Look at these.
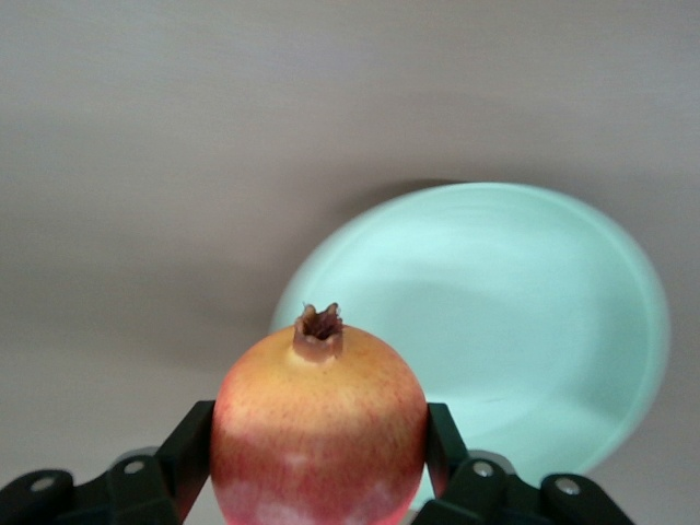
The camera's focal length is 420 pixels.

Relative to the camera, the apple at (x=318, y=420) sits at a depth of 116 millimeters.
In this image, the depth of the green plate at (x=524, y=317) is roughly 267 millimeters.
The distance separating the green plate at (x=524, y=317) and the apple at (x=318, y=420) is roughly 192 millimeters.
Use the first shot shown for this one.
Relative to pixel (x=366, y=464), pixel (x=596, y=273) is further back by 136 millimeters.
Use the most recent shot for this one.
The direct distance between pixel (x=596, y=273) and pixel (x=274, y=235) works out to 194 millimeters.
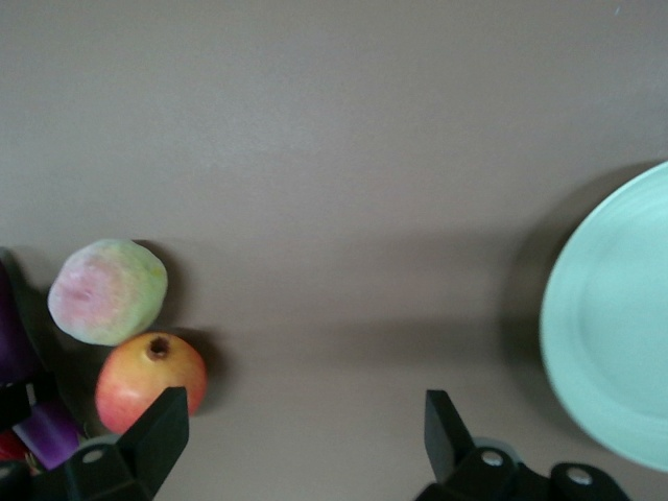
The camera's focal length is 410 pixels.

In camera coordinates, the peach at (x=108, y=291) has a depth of 279 millimeters.
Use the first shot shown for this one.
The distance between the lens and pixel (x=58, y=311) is 276 millimeters.
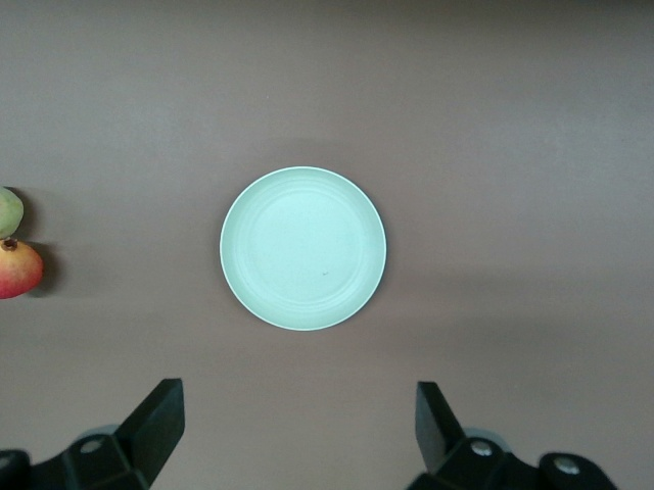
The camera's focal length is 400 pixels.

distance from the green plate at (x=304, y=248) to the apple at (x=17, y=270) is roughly 375 millimeters
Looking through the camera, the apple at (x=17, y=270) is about 511 millimeters away.
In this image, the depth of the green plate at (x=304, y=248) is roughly 561 millimeters.
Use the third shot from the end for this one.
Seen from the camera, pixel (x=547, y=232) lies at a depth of 243 millimeters.
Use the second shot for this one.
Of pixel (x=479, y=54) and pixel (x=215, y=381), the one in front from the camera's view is pixel (x=479, y=54).
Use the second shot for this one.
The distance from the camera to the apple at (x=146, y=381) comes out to 279 millimeters.
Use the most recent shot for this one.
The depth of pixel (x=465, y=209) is 558 millimeters.
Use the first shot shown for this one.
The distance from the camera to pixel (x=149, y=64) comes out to 226 millimeters.
